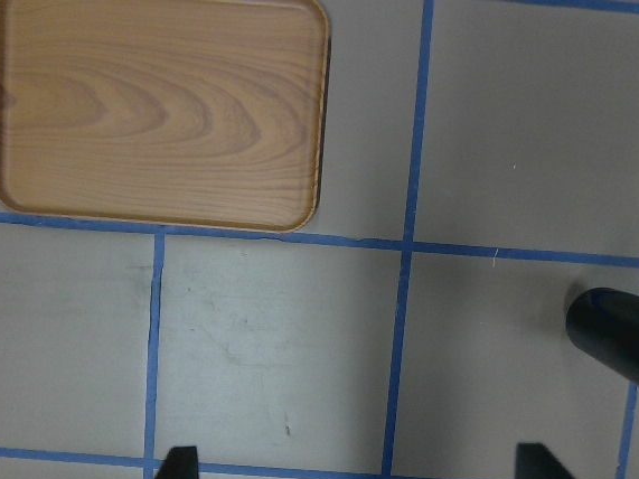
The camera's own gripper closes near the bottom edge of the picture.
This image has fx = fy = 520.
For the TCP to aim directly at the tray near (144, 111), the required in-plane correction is 6.8 in left and 6.7 in up.
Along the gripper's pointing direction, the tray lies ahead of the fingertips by 13.8 in.
